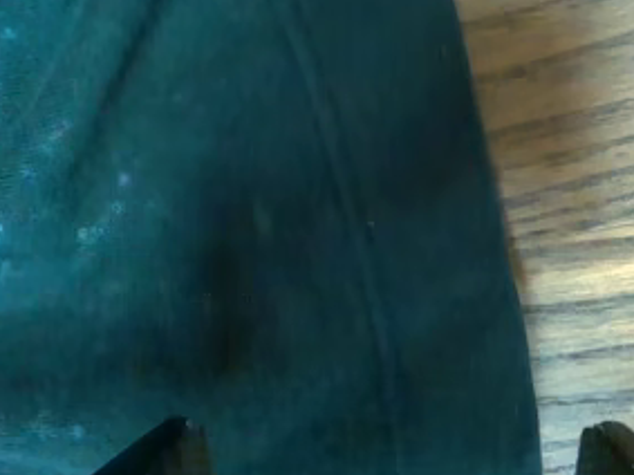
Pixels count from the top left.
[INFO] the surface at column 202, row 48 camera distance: 109 millimetres.
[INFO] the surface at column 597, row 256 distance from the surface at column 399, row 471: 52 millimetres.
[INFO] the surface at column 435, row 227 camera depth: 116 millimetres.
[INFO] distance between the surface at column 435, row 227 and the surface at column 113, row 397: 64 millimetres.
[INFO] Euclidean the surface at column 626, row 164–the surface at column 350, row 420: 63 millimetres.
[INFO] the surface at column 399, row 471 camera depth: 131 millimetres.
